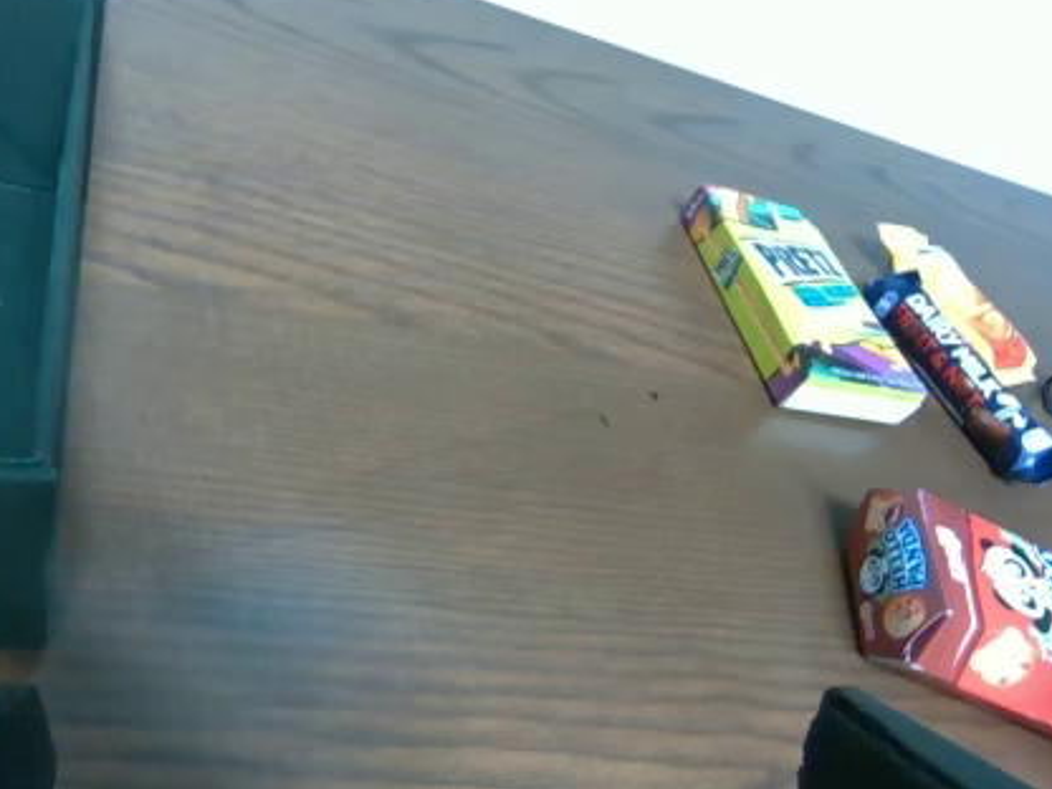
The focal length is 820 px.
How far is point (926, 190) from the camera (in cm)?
68.5
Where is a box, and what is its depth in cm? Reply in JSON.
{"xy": [833, 370], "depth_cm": 38.4}
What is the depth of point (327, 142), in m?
0.394
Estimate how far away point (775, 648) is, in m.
0.300
